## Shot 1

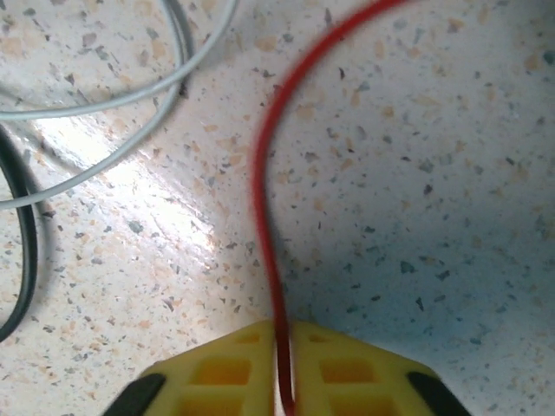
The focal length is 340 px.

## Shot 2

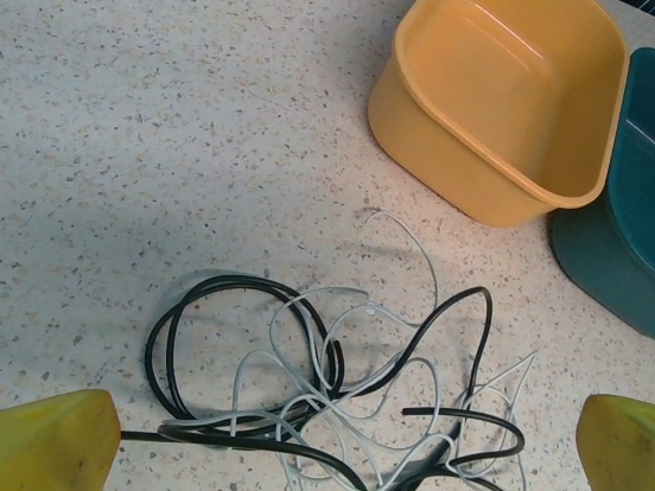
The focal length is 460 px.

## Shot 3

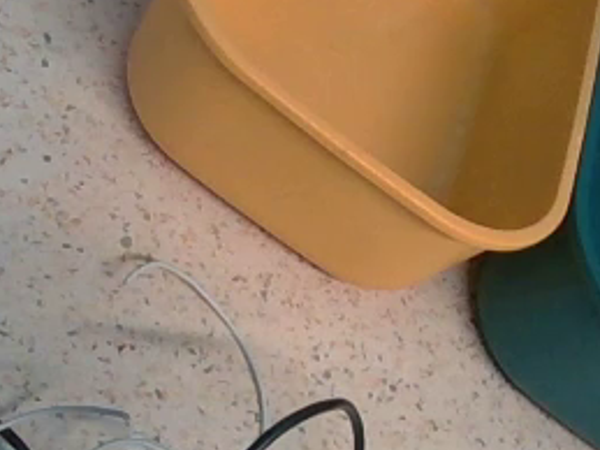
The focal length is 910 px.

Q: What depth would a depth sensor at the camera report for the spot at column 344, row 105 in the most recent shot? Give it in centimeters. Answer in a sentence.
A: The spot at column 344, row 105 in the most recent shot is at a depth of 39.6 centimeters.
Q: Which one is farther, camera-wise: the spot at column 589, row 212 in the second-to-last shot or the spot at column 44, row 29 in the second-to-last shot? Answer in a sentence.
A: Depth comparison of the spot at column 589, row 212 in the second-to-last shot and the spot at column 44, row 29 in the second-to-last shot: the farther is the spot at column 589, row 212 in the second-to-last shot.
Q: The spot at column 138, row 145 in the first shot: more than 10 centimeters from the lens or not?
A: no
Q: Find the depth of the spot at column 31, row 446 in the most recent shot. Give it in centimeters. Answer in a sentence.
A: The depth of the spot at column 31, row 446 in the most recent shot is 24.7 centimeters.
